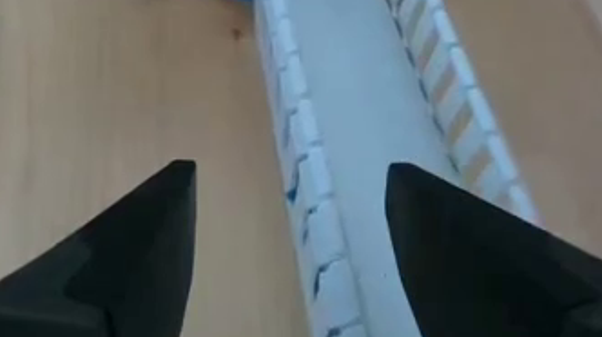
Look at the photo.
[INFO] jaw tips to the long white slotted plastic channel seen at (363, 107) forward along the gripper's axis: 2 inches.
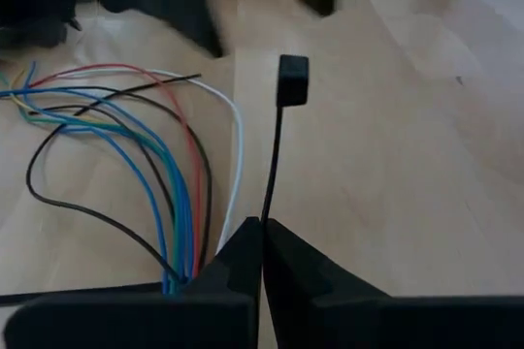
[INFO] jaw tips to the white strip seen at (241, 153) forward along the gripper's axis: 3 inches.
